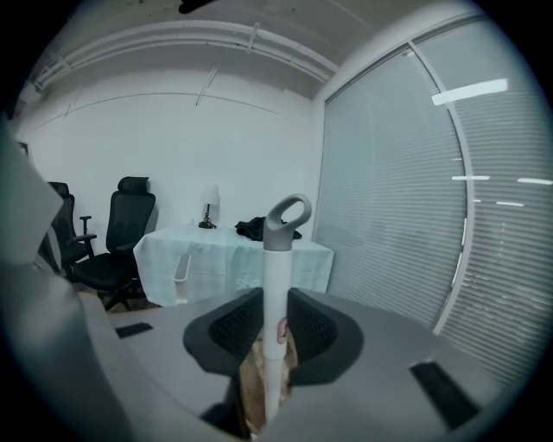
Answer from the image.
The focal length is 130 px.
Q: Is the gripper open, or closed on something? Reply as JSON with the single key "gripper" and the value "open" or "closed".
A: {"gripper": "closed"}
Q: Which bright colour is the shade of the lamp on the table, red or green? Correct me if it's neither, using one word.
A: White
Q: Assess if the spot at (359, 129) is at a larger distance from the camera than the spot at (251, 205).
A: No
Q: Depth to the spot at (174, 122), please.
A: Roughly 91 centimeters
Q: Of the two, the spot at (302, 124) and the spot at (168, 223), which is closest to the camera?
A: The spot at (168, 223)
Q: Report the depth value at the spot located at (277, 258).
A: Roughly 10 centimeters
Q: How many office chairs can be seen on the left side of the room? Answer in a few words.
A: Two office chairs
